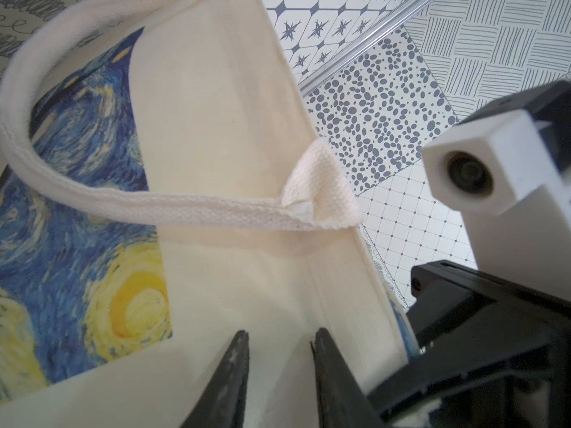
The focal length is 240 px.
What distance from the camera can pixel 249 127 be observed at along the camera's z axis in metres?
0.112

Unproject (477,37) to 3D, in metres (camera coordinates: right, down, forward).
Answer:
(0.470, -0.405, 0.586)

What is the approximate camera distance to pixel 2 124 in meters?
0.125

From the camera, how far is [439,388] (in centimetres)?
8.9

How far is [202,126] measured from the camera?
0.388ft

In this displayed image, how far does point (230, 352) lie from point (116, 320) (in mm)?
63

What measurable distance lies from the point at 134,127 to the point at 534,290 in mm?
209

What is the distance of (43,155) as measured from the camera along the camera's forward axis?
0.133 metres

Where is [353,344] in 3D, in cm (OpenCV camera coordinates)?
(2.6, 4.6, 9.2)

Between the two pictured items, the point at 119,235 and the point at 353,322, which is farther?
the point at 119,235

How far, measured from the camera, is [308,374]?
3.65 inches

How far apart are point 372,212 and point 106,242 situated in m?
0.688

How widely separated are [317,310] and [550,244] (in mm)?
94

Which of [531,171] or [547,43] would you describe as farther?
[547,43]

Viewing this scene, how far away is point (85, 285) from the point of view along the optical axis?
0.112 metres

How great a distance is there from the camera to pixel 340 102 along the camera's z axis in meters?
0.686

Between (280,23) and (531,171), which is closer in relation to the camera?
(531,171)
